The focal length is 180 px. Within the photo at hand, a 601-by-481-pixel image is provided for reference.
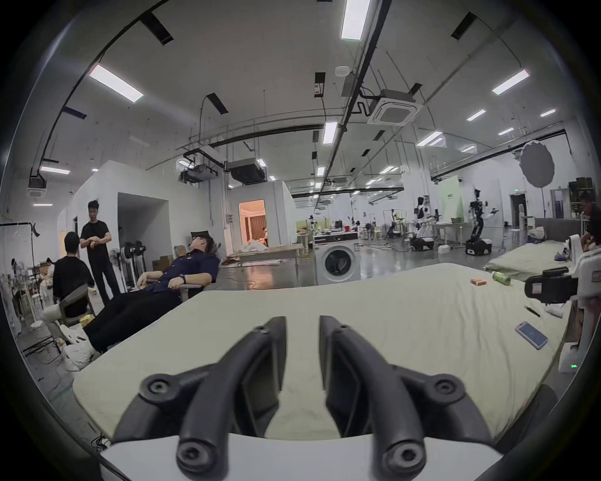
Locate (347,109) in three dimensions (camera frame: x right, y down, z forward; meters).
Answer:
(1.102, -3.102, 3.350)

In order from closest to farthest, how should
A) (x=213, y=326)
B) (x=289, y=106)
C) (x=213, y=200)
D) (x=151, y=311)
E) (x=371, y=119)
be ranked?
(x=213, y=326) < (x=151, y=311) < (x=371, y=119) < (x=289, y=106) < (x=213, y=200)

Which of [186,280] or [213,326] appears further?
[186,280]

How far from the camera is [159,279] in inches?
46.03

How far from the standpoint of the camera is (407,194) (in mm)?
6578

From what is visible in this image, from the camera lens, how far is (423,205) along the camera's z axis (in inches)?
171.58

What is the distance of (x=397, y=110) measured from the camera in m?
2.725

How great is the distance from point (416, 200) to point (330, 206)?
4.052 m

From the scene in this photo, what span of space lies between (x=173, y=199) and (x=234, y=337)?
19.445 ft

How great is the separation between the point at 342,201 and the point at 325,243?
6815 millimetres

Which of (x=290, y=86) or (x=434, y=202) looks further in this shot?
(x=434, y=202)

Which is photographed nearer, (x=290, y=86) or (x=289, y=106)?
(x=290, y=86)

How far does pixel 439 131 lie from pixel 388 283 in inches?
219.23

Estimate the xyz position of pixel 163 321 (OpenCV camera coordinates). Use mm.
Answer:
(-697, 409, 663)

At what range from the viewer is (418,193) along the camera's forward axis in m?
6.161

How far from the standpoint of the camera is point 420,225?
176.98 inches

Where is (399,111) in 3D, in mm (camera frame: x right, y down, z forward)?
(2125, -2791, 2745)

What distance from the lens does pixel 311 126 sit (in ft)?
14.140

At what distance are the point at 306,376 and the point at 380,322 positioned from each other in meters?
0.365

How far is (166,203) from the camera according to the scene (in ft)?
14.617

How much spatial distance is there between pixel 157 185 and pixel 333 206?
7424 mm

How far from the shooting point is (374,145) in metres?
8.025

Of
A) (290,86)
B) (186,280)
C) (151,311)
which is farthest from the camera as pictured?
(290,86)
